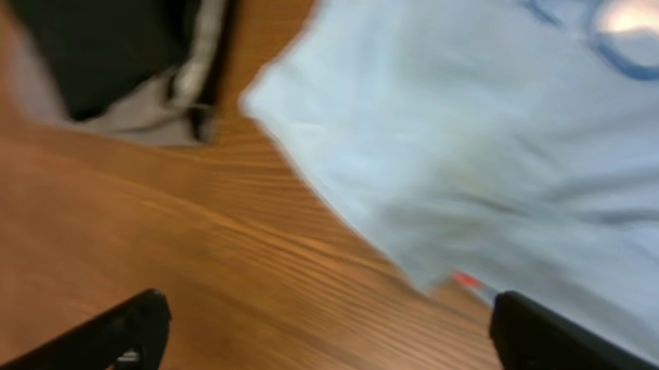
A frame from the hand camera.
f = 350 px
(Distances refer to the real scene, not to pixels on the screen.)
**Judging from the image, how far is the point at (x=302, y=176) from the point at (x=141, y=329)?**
20.7 cm

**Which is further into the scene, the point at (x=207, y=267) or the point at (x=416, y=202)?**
the point at (x=207, y=267)

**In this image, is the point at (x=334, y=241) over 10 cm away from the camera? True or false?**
true

